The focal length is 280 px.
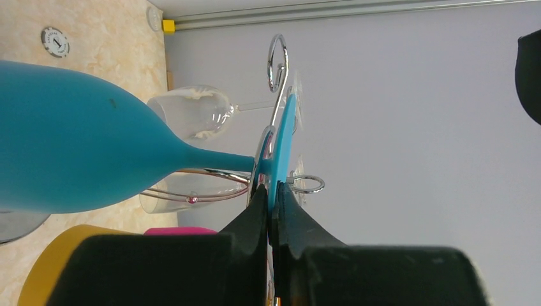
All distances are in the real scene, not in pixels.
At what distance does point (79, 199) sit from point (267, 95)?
2.093 feet

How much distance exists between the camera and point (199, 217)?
2.575 feet

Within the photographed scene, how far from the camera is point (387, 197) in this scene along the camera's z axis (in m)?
0.699

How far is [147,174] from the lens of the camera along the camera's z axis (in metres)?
0.120

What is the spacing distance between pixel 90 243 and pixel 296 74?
0.708m

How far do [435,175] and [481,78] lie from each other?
0.253m

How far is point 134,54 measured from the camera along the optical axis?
560 mm

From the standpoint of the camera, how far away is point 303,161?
2.377 ft

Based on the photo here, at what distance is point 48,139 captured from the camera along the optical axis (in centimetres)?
9.8

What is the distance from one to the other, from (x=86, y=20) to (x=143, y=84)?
0.541 ft

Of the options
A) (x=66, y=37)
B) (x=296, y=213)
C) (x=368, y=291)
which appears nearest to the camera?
(x=368, y=291)

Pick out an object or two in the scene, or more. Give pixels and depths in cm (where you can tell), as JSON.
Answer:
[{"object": "tabletop", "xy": [115, 37], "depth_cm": 50.8}, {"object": "blue wine glass", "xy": [76, 153]}, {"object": "wine glass rack", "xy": [278, 64]}]

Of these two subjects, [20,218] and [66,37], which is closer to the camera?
[20,218]

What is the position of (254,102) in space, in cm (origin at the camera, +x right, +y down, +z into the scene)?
(-5.3, -13.2, 72.8)

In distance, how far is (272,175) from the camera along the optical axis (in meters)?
0.128

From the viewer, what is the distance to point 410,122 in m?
0.675

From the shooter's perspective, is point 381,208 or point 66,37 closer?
point 66,37

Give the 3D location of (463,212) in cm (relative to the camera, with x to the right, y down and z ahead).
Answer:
(46.6, 14.7, 67.5)
